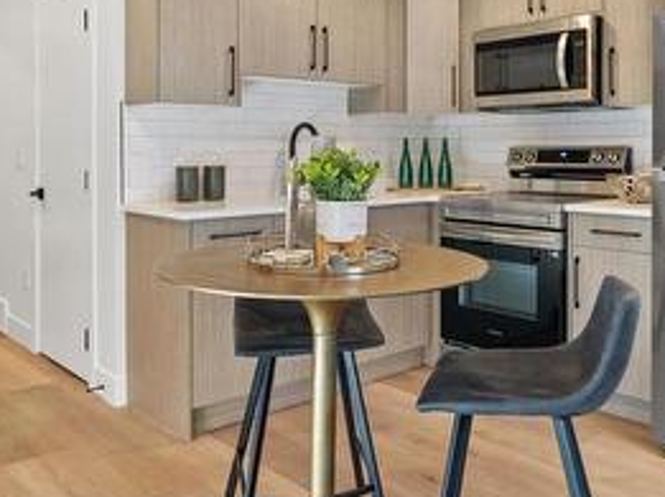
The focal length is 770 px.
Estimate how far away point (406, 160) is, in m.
4.582
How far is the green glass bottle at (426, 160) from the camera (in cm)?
458.6
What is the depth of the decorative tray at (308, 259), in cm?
187.0
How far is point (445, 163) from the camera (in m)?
4.594
